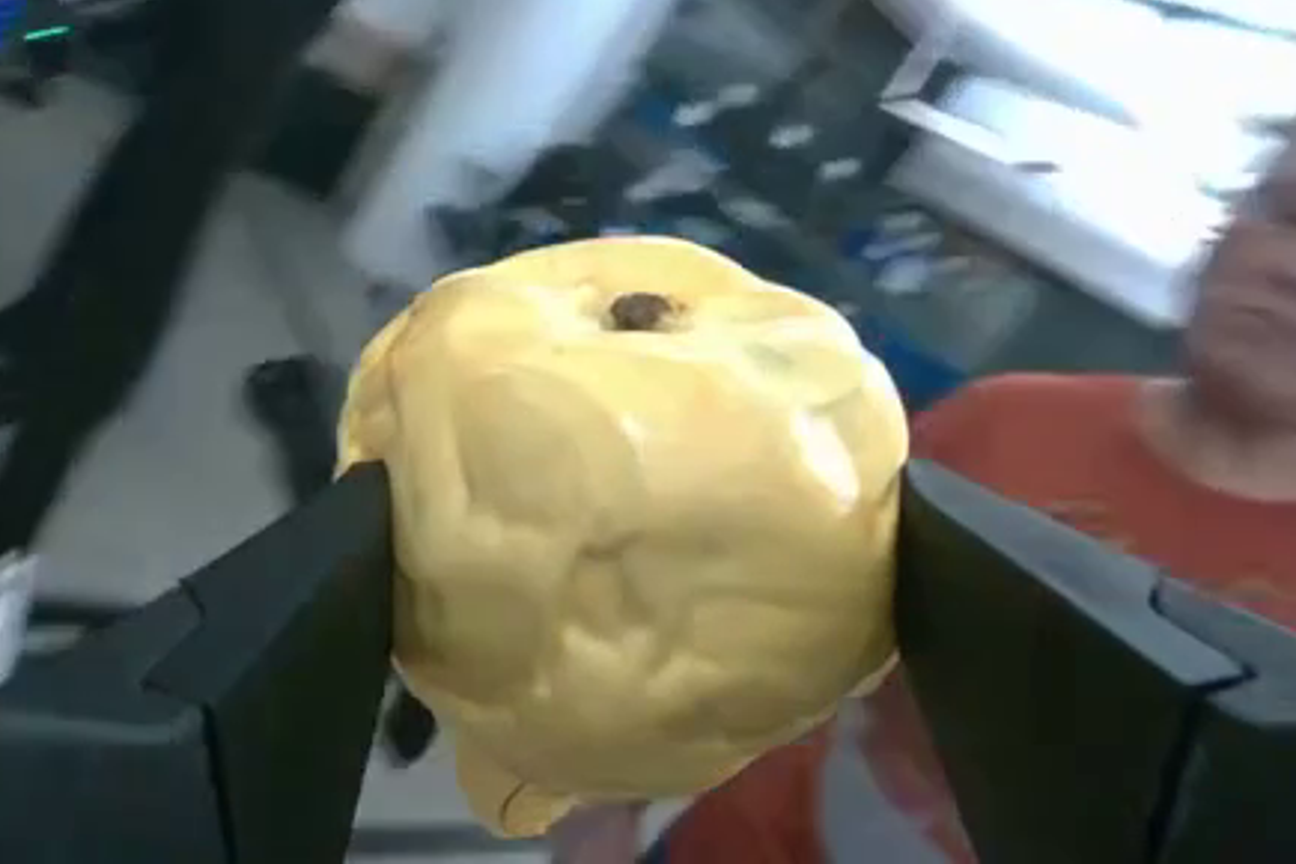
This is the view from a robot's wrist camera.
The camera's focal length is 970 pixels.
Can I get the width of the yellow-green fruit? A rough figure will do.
approximately 2 in
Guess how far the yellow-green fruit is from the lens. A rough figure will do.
approximately 4 in
